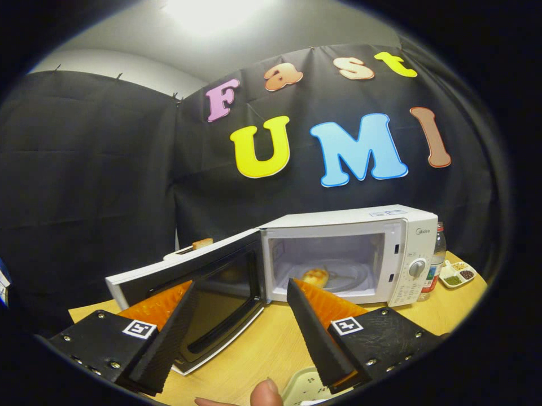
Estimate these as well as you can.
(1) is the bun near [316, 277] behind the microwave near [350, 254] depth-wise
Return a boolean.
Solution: False
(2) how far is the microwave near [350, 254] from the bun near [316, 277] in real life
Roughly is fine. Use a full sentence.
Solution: The distance from the bun near [316, 277] to the microwave near [350, 254] is 17 cm.
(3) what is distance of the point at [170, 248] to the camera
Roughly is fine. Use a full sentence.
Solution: The point at [170, 248] sits 91 cm from the camera.
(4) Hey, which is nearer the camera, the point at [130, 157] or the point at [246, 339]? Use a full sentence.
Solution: When the point at [130, 157] and the point at [246, 339] are compared by distance to the camera, the closer is the point at [246, 339].
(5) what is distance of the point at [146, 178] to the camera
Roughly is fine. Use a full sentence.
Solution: The z-distance from the camera to the point at [146, 178] is 83 cm.
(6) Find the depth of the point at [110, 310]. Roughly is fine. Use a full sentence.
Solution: Along the camera's viewing axis, the point at [110, 310] is 28 cm out.
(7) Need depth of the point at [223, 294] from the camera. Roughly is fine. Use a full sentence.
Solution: In camera coordinates, the point at [223, 294] has a depth of 25 cm.
